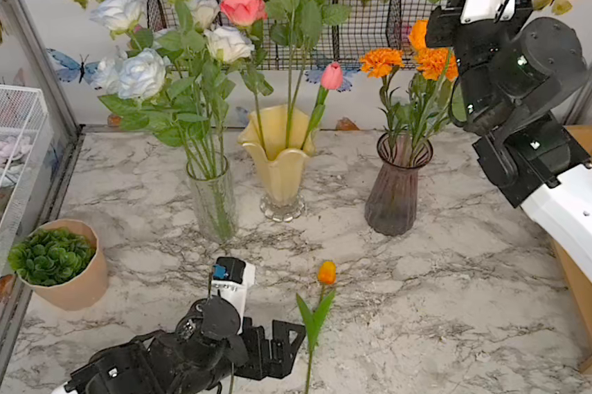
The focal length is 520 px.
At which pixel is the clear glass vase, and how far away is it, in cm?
(214, 203), 97.8 cm
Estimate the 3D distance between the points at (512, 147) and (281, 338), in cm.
34.8
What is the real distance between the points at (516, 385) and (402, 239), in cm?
32.2
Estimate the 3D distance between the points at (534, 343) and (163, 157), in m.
0.838
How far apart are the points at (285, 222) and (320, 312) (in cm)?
21.0
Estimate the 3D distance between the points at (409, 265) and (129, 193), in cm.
60.3
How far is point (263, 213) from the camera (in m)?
1.080
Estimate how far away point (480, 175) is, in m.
1.149
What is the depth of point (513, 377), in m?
0.873
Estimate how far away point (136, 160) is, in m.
1.182
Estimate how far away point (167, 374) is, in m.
0.534
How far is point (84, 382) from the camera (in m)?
0.512
